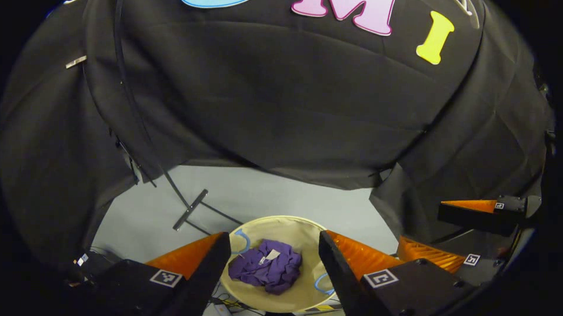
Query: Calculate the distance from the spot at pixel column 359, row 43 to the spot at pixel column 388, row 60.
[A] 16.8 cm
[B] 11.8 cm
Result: [B]
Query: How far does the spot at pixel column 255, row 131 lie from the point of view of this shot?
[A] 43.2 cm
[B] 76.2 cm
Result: [B]
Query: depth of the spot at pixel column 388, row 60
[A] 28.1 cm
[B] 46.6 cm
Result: [B]
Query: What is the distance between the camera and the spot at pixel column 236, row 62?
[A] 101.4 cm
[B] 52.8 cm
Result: [B]
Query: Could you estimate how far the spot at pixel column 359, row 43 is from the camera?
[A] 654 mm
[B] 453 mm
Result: [B]
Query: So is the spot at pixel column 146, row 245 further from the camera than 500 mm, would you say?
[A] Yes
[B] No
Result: [A]
